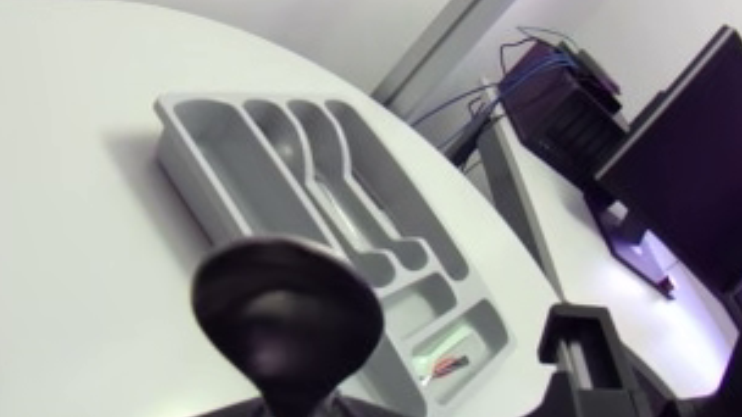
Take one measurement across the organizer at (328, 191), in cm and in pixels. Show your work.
True span ≈ 38.6 cm
Edge pixels: (207, 96), (483, 376)
Apparent span = √((483 - 207)² + (376 - 96)²) = 393 px
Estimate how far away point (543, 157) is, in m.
1.197
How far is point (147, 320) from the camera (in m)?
0.384
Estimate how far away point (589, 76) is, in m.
1.094
